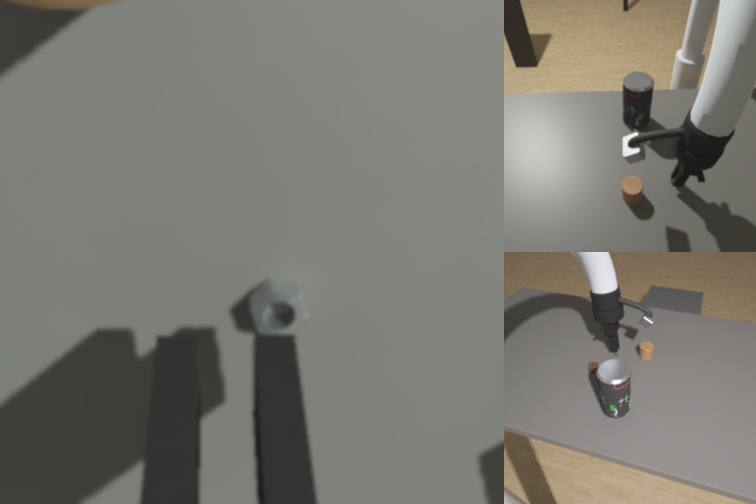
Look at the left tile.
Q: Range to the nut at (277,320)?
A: roughly 138 millimeters
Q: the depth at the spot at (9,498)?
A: roughly 160 millimeters
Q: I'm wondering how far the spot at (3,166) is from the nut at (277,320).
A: roughly 59 millimeters
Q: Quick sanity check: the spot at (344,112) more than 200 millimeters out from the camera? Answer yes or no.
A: no
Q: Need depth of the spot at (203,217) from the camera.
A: roughly 129 millimeters
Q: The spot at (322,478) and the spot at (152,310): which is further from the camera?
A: the spot at (322,478)
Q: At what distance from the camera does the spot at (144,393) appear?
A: roughly 148 millimeters
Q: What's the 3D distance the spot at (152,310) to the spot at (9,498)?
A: roughly 63 millimeters
